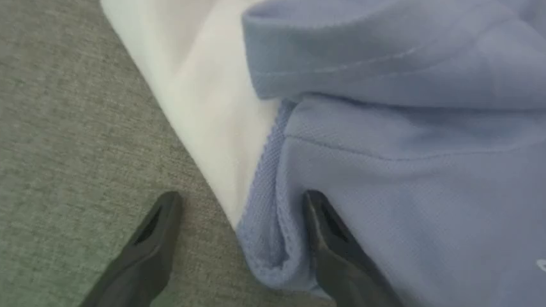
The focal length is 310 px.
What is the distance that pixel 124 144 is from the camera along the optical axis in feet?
0.329

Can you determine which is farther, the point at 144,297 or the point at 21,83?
the point at 21,83

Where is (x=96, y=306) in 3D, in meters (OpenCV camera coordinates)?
(-0.035, 0.030, 0.059)

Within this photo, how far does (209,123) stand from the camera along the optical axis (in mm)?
107

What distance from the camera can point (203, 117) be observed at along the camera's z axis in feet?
0.352

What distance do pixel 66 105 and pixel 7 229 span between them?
0.137 ft

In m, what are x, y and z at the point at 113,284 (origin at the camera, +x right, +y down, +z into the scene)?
(-0.034, 0.028, 0.064)

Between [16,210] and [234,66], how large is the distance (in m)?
0.083

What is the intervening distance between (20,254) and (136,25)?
0.084 m

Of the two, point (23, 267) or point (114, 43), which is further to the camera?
point (114, 43)

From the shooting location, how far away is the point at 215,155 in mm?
104

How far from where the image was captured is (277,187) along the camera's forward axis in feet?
0.333

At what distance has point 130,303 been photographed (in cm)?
6.3

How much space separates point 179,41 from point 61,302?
93 millimetres

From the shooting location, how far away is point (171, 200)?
92 millimetres

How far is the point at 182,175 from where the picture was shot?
10.3 centimetres

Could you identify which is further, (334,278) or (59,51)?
(59,51)

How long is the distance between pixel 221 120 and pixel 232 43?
30mm

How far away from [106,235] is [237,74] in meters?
0.068

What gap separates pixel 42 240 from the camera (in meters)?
0.087

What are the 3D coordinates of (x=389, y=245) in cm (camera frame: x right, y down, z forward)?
(3.7, 2.9, 10.2)
